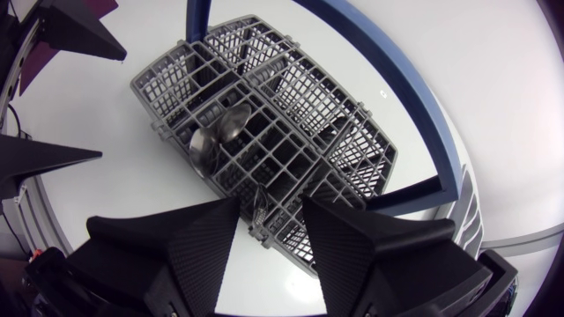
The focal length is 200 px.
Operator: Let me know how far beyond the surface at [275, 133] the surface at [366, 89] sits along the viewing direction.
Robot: 21.8 cm.
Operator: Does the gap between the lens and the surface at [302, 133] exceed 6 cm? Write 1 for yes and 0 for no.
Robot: 1
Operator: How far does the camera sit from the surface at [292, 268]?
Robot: It's 23.0 cm away.
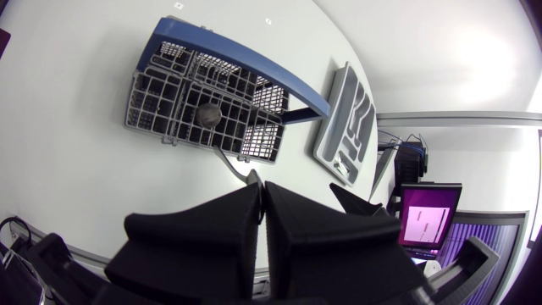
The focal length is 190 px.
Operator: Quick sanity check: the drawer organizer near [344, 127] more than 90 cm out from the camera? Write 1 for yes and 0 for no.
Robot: 0
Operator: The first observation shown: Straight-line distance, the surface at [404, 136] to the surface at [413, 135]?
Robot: 4.2 cm
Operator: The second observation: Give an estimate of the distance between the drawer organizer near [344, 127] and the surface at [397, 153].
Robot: Just about 94.3 cm.
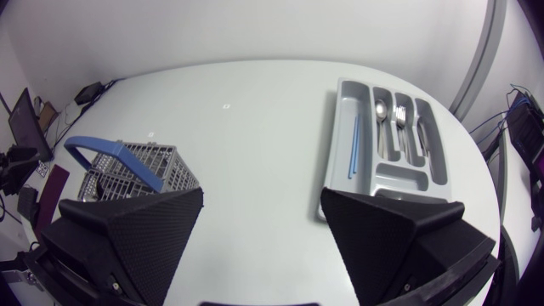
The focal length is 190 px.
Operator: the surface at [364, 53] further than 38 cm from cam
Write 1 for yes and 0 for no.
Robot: 1
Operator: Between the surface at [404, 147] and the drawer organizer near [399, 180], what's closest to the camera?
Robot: That would be the drawer organizer near [399, 180].
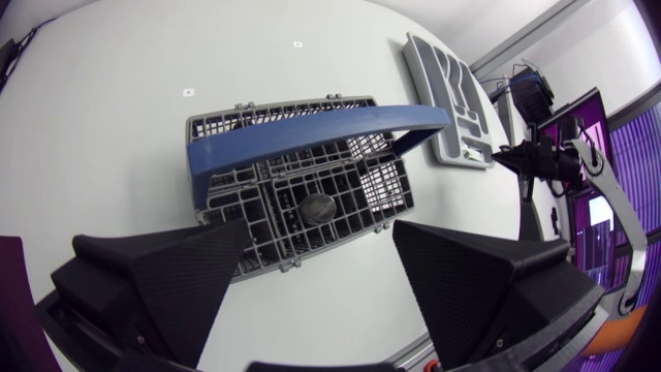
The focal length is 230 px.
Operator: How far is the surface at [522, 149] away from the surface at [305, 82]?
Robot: Somewhere around 43.3 cm.
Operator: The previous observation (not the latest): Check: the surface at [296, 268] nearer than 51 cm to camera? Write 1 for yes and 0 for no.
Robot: 1
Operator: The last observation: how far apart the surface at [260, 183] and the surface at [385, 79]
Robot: It's about 41.2 cm.
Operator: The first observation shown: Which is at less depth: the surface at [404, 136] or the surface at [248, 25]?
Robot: The nearer one is the surface at [248, 25].
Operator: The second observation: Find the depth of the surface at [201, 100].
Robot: 22.8 cm, roughly.
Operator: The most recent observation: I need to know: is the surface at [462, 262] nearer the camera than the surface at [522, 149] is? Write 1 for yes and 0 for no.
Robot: 1
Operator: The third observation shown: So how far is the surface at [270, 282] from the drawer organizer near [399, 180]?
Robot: ~30.6 cm
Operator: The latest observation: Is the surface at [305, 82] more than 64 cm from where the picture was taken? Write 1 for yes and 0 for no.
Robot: 0
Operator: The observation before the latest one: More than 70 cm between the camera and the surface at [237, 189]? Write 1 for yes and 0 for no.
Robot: 0
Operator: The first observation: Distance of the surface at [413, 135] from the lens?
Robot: Roughly 37.4 cm.
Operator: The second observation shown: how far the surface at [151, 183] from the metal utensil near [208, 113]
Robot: 18.3 cm
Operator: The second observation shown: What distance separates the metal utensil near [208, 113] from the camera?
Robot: Looks like 20.2 cm.
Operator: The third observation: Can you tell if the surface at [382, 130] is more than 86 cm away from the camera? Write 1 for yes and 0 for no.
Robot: 0
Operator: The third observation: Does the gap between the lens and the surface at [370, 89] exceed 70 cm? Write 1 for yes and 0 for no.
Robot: 0
